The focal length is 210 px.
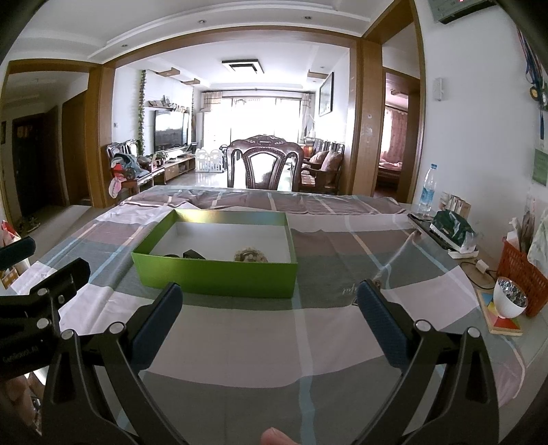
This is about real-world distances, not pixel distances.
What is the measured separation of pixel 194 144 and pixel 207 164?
931 mm

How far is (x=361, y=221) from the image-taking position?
634mm

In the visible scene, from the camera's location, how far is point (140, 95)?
2914mm

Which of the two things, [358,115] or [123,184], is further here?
[123,184]

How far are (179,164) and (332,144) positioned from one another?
3261 mm

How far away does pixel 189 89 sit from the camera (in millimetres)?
4630

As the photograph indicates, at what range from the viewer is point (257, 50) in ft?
8.91

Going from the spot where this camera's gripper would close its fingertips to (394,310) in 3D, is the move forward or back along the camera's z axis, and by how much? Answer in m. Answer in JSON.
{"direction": "back", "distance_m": 0.053}

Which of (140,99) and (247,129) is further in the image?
(247,129)

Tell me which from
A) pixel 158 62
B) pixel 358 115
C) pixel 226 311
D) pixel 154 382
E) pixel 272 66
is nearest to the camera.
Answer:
pixel 154 382

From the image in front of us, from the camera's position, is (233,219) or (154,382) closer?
(154,382)

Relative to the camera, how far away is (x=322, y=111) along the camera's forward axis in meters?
4.14

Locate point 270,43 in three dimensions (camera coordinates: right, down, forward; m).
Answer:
(-0.019, -2.814, 2.422)

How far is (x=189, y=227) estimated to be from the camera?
49.2 cm

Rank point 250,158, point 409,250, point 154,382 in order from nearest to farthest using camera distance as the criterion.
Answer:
point 154,382 < point 409,250 < point 250,158

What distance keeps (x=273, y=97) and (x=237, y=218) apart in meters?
5.40

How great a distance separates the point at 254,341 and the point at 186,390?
0.12m

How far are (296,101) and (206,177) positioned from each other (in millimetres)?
3048

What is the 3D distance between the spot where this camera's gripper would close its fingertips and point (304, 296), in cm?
24.1

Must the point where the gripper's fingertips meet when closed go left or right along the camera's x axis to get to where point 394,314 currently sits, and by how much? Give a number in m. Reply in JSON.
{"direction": "right", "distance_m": 0.053}

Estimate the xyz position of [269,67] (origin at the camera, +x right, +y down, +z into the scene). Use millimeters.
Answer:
(-41, -3348, 3679)

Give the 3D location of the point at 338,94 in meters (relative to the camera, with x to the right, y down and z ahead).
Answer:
(1.130, -2.144, 2.952)

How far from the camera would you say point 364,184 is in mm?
2275

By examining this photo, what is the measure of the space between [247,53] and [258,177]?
10.633ft

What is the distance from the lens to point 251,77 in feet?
14.40

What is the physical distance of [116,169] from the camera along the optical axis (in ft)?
8.07

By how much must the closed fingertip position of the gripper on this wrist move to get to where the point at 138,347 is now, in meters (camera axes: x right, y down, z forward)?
(-0.053, 0.013, -0.070)
